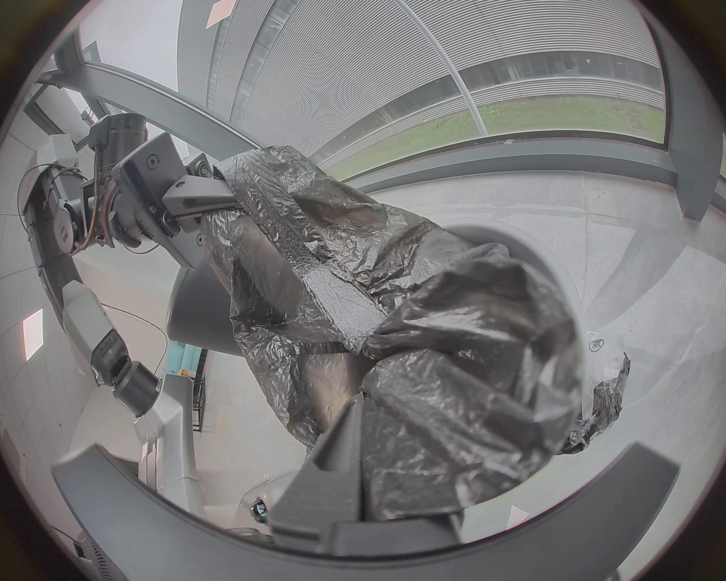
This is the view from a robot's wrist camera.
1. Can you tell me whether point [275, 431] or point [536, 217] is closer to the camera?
Point [536, 217]
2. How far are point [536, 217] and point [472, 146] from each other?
Approx. 27.6 cm
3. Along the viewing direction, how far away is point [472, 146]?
Approx. 41.9 cm
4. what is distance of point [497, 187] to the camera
Approx. 38.9 cm
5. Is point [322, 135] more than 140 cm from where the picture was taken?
No
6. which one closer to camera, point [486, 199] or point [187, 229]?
Point [187, 229]
